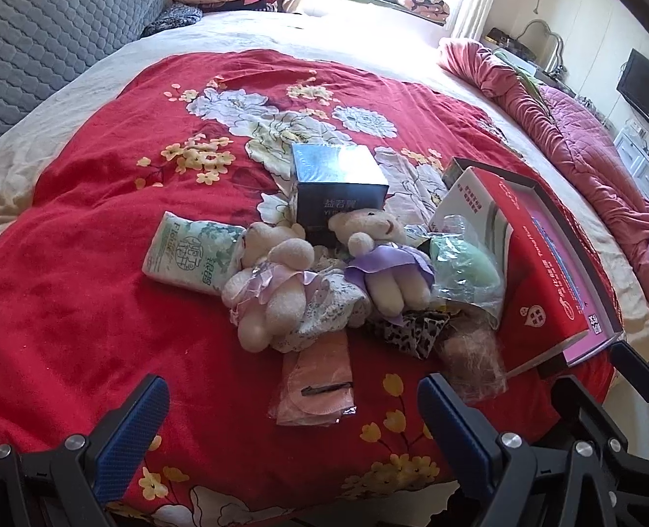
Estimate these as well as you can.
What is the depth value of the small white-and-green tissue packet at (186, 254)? About 20.6 cm.
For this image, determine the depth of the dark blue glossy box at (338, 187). 23.3 cm, roughly.
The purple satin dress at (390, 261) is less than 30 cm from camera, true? yes
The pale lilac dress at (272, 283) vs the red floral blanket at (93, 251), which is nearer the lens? The pale lilac dress is nearer.
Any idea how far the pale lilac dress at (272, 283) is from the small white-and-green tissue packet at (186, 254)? Estimated: 8.2 cm.
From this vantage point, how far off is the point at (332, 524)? Approximately 46.2 cm.
